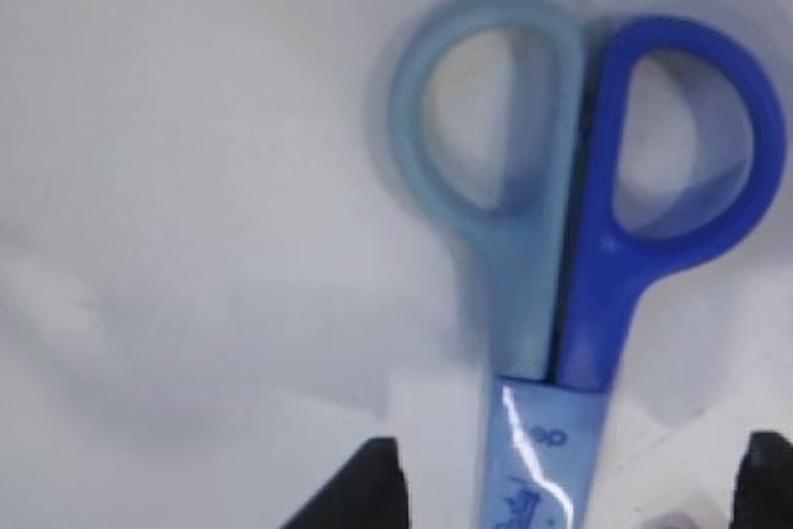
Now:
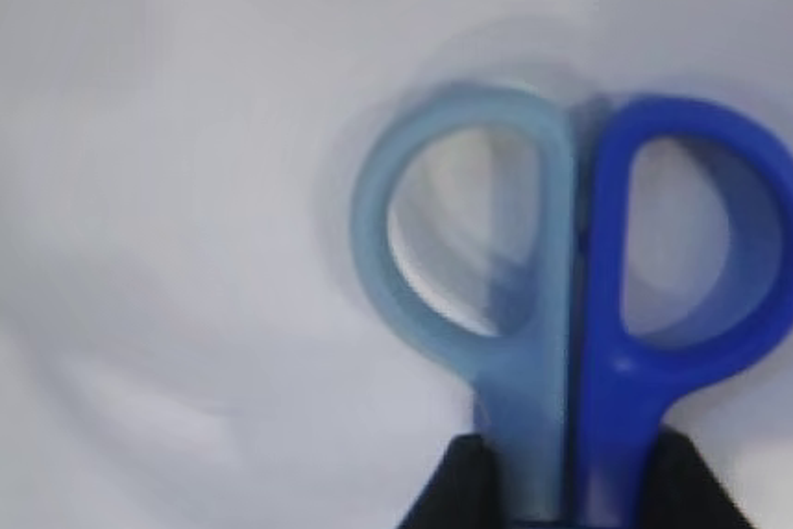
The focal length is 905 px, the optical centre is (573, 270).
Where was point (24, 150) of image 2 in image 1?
out of view
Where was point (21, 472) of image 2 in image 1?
out of view
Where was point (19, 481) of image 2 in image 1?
out of view
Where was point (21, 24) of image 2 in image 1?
out of view
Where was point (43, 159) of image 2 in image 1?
out of view
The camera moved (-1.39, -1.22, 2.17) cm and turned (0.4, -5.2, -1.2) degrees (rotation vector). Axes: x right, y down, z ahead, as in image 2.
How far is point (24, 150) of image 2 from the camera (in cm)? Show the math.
In image 1: out of view, so can't triangulate
Estimated depth ≈ 11.4 cm
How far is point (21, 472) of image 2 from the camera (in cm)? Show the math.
In image 1: out of view, so can't triangulate
Estimated depth ≈ 13.7 cm
